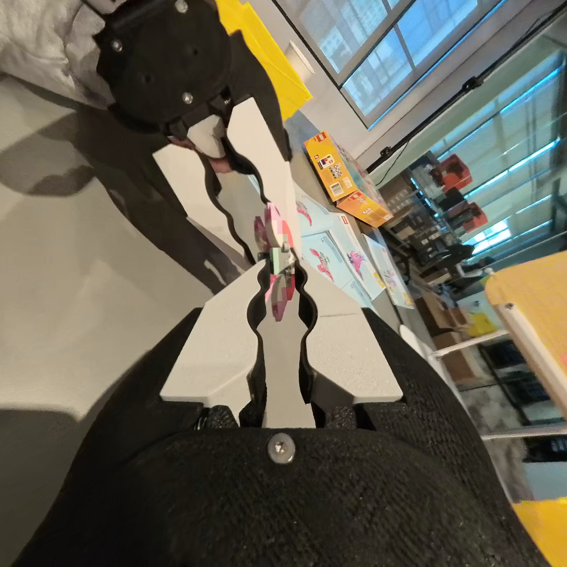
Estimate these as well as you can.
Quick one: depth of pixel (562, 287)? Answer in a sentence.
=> In this image, the depth of pixel (562, 287) is roughly 36.9 cm.
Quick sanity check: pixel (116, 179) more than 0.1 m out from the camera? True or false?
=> true
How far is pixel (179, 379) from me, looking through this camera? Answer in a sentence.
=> Relative to the camera, pixel (179, 379) sits at a depth of 6.9 cm.
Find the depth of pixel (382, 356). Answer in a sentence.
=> From the viewpoint of this photo, pixel (382, 356) is 7.5 cm away.
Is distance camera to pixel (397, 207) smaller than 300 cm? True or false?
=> false
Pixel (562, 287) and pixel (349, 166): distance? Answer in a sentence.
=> The vector from pixel (562, 287) to pixel (349, 166) has a length of 44.3 cm.
